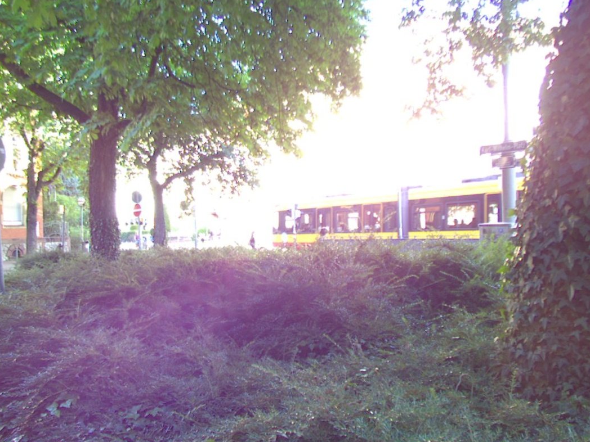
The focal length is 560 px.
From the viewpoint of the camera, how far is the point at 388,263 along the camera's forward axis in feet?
21.4

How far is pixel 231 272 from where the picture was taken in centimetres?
612

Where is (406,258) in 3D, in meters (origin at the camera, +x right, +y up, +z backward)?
(1.30, -0.44, -6.75)

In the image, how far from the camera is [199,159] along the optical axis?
20653 millimetres

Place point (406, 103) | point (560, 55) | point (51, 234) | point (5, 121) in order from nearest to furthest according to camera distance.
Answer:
point (560, 55) → point (406, 103) → point (5, 121) → point (51, 234)

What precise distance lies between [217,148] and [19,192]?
18.9 metres

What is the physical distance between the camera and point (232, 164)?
2232cm

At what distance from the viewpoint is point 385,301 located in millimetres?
5332

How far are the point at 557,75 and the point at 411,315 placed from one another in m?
2.52

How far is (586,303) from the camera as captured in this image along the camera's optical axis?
3.28m

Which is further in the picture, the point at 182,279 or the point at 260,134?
the point at 260,134

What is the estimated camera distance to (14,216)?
33.5 meters

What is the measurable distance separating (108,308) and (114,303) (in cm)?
22

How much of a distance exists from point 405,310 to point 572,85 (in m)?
2.45

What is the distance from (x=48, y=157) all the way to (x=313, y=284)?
2892 cm

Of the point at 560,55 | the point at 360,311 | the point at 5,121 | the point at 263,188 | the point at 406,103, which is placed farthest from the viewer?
the point at 263,188

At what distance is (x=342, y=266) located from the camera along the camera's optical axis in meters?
5.60

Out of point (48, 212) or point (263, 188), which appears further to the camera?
point (48, 212)

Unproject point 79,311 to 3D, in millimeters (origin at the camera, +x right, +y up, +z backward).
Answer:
(-2094, -857, -5275)

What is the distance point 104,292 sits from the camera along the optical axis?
5262 millimetres

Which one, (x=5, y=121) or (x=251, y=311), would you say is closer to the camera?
(x=251, y=311)

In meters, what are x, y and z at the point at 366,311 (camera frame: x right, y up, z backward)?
(0.64, -0.79, -5.10)

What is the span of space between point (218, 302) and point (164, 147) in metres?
14.4
